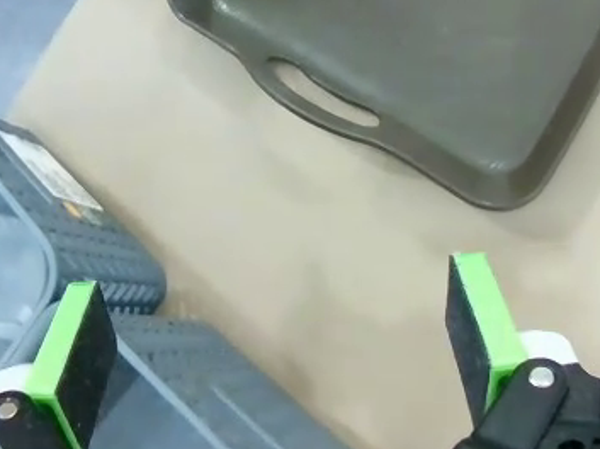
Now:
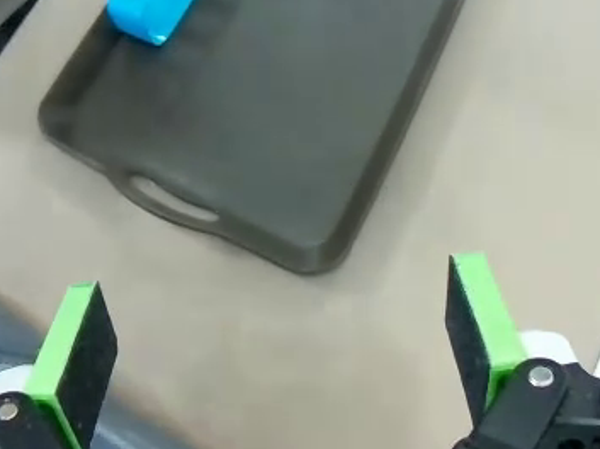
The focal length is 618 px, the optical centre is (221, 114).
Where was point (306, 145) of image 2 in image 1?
[501, 36]
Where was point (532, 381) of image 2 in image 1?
on the gripper
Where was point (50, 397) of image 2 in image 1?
on the gripper
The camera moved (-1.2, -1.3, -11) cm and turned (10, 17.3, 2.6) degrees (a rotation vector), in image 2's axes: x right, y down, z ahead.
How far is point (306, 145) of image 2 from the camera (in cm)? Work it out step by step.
In image 1: (501, 36)
Lens distortion: too large to triangulate
Estimated depth ≈ 49.4 cm
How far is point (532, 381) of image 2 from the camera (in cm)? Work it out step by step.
In image 1: it moves with the camera, so can't triangulate
Estimated depth ≈ 8.6 cm
